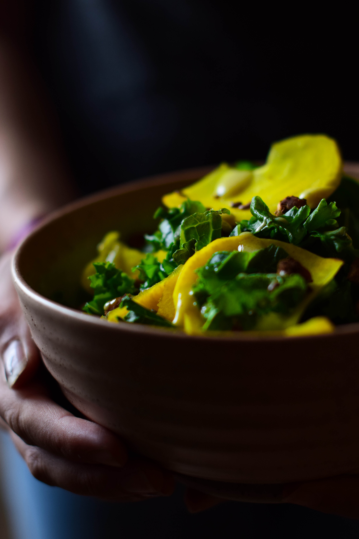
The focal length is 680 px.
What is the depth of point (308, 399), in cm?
22.1
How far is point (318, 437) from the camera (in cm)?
23.3
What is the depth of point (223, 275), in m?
0.237
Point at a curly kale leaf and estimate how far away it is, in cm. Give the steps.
Pixel: (302, 229)
Edges: (242, 220), (350, 239)
Apparent size = √((350 - 242)² + (239 - 220)²) = 110 px
Real size ≈ 4.1 cm
Depth = focal length × real size / apparent size = 680 × 4.1 / 110 = 25.3 cm
